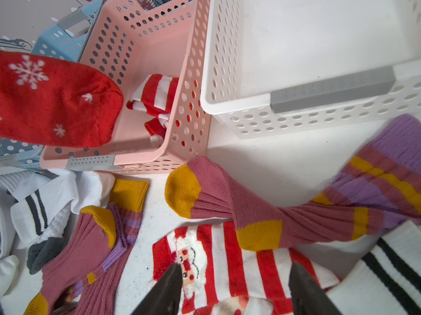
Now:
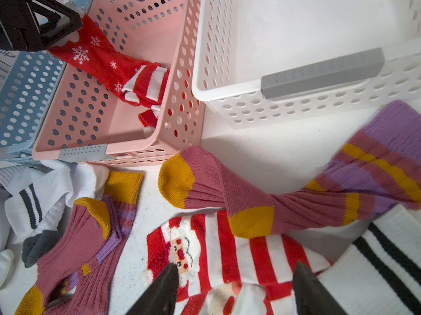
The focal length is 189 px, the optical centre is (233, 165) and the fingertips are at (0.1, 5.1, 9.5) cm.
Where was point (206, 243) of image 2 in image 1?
[213, 255]
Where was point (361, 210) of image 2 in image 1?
[370, 225]
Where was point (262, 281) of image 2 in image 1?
[269, 295]
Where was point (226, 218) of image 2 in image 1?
[233, 230]
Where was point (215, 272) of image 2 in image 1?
[222, 285]
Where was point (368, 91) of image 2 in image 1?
[377, 105]
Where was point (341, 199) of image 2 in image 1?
[349, 213]
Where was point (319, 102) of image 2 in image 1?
[327, 115]
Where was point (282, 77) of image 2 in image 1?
[292, 93]
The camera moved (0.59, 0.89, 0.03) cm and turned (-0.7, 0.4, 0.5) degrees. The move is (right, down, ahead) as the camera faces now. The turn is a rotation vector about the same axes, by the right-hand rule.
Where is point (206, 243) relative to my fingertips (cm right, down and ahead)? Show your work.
Match in image 1: (213, 255)
Lens distortion: small
Without the rotation = (213, 255) rotated by (0.7, -0.4, -0.5) degrees = (213, 252)
Disparity in y = 252 − 243 = 9 px, too small to triangulate
Depth by eye ≈ 19.2 cm
Right of the camera ≈ -2.7 cm
Down from the camera ≈ 7.4 cm
From the fingertips = (right, down, depth) − fingertips = (-2.7, 7.4, 19.2) − (0.1, 5.1, 9.5) = (-2.8, 2.3, 9.7) cm
Would closing now pinch that exact spot? no
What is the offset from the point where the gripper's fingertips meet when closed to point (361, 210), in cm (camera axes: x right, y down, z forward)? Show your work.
Match in image 1: (370, 225)
Lens distortion: small
Without the rotation = (370, 225) rotated by (0.7, -0.4, -0.5) degrees = (368, 221)
Disparity in y = 221 − 210 = 11 px
Pixels from centre = 221 − 165 = 56 px
Depth = (focal length × move down − pixels from centre × move ahead) / disparity = (189 × 0.89 − 56 × 0.03) / 11 = (168.21 − 1.68) / 11 = 166.53 / 11 = 15.1 cm
Right of the camera ≈ 10.2 cm
Down from the camera ≈ 3.4 cm
From the fingertips = (right, down, depth) − fingertips = (10.2, 3.4, 15.1) − (0.1, 5.1, 9.5) = (10.1, -1.7, 5.6) cm
Would closing now pinch that exact spot? no
